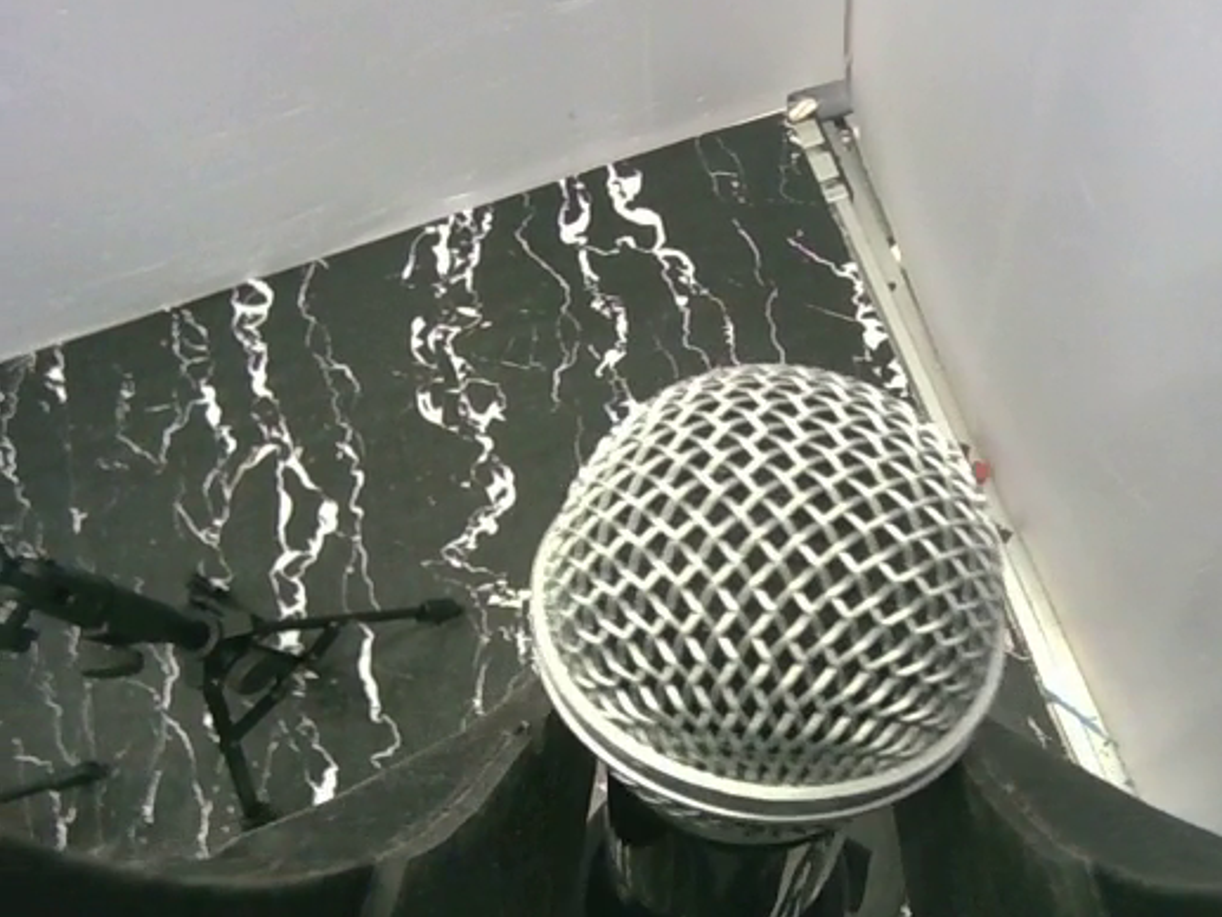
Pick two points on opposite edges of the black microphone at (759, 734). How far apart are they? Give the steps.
True size ≈ 4.0 cm
Edge pixels: (586, 743), (975, 724)
Size in pixels = sqrt((975 - 586)^2 + (743 - 724)^2) = 389 px
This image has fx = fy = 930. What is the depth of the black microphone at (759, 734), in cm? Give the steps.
Distance = focal length * true size / size in pixels = 930 * 4.0 / 389 = 9.6 cm
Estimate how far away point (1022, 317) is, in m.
0.443
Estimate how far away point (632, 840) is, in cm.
12.4
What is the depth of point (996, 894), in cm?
8.1
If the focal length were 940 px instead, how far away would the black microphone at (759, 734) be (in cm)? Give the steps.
Distance = focal length * true size / size in pixels = 940 * 4.0 / 389 = 9.7 cm
